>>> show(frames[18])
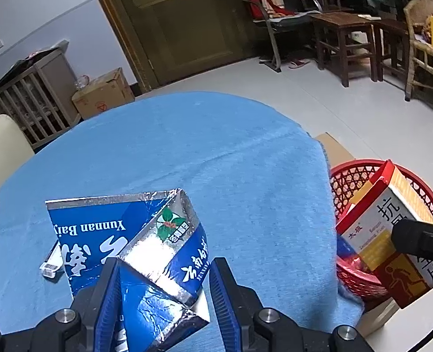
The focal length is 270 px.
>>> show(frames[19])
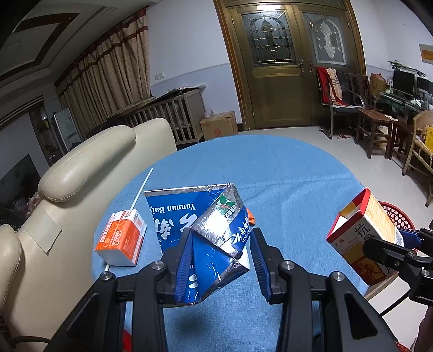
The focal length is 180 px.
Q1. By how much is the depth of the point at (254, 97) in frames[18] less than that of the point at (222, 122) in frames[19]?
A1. 0.34 m.

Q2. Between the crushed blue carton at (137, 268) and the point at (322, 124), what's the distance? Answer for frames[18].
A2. About 1.61 m.

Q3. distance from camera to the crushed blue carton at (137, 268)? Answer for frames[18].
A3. About 0.10 m.

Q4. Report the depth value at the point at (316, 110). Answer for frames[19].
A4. About 2.32 m.

